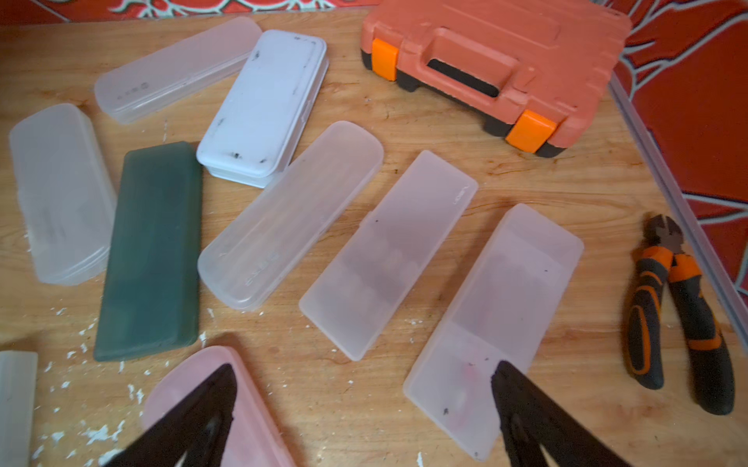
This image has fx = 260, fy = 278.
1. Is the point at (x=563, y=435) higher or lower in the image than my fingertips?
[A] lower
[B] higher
A
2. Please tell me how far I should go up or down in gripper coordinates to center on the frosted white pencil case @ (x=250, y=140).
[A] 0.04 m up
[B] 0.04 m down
A
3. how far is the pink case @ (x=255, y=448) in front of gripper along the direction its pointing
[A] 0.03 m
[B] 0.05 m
B
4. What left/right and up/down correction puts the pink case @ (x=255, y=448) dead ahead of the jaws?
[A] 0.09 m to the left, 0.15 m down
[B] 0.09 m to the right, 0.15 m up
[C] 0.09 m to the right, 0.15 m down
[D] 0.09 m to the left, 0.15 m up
A
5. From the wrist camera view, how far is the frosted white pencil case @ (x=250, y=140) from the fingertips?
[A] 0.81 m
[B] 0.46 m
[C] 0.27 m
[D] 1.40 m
C
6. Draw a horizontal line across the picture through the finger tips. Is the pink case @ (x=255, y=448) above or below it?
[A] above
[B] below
B
